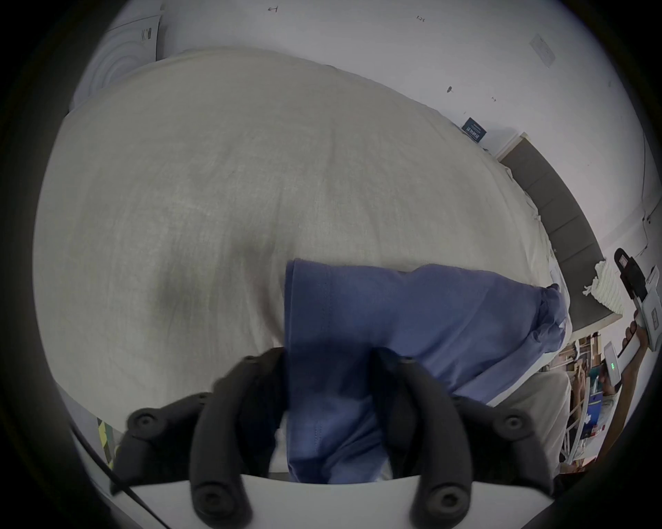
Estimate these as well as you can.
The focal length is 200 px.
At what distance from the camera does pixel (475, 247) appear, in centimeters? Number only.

23.5

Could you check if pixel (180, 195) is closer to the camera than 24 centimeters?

Yes.

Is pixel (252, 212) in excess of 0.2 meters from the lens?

No.

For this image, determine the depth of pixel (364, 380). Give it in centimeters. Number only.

11.6

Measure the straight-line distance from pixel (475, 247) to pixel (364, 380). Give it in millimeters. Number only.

246

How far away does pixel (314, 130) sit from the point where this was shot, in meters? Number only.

0.208

